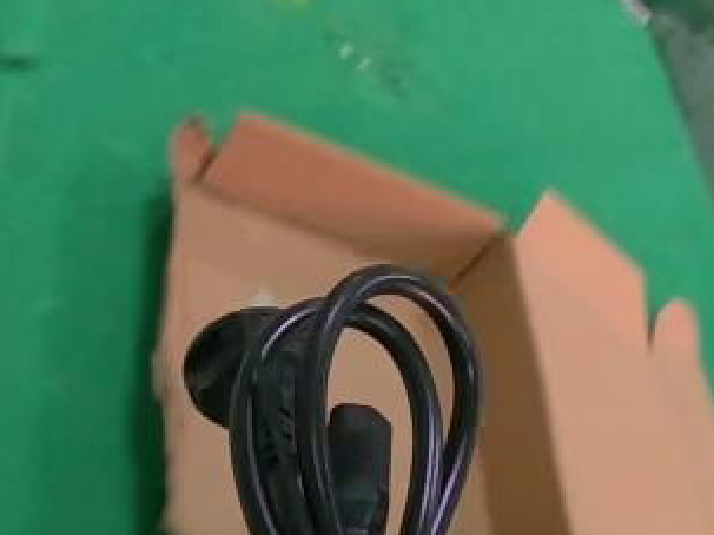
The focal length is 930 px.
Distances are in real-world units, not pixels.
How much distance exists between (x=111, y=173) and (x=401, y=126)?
0.240m

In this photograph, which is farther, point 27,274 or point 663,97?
point 663,97

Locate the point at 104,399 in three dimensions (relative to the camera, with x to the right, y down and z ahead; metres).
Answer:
(-0.110, 0.058, 0.393)

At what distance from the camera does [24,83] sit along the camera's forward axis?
46.3 centimetres

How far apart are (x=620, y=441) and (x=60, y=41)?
0.383 meters

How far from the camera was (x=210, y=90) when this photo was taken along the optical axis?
55.6 centimetres

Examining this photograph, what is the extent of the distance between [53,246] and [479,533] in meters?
0.256

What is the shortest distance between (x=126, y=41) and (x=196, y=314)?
0.187 metres

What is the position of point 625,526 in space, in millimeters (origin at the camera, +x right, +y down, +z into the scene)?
(138, 134, 477)

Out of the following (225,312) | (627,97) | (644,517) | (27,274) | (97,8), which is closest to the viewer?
(27,274)

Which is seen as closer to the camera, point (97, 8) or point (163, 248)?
point (163, 248)

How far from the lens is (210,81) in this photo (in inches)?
22.04

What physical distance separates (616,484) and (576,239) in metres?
0.166

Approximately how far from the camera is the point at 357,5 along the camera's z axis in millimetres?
708

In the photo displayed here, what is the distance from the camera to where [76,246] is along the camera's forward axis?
432 mm

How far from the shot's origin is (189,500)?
0.339 meters

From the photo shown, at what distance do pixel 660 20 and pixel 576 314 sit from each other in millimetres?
3247

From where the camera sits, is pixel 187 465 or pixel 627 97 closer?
pixel 187 465

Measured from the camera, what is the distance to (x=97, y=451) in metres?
0.376

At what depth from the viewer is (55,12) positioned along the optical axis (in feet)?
1.694

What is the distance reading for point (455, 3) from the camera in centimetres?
79.9

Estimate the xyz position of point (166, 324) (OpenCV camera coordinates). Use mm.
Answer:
(-80, 24, 382)

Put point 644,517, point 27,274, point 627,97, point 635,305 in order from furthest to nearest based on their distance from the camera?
point 627,97 > point 635,305 > point 644,517 > point 27,274
